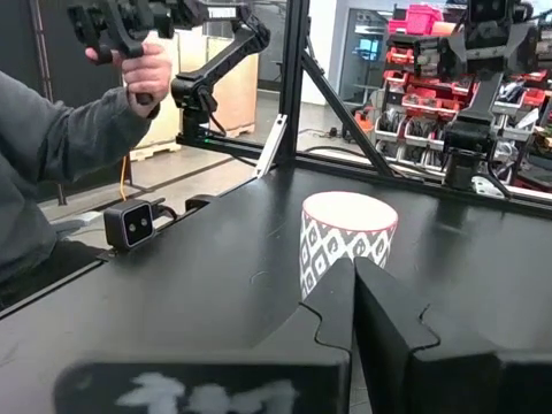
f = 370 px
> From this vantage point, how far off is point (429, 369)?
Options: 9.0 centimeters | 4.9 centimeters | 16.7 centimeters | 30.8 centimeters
4.9 centimeters
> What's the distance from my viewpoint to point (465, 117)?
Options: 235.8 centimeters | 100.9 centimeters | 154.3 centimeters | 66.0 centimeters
66.0 centimeters
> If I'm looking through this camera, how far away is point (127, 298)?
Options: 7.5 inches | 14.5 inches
14.5 inches
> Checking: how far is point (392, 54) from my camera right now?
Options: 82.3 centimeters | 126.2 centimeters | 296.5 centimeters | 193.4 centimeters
193.4 centimeters
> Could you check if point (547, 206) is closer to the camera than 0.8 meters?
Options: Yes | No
Yes
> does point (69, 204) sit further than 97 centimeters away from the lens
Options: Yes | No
Yes
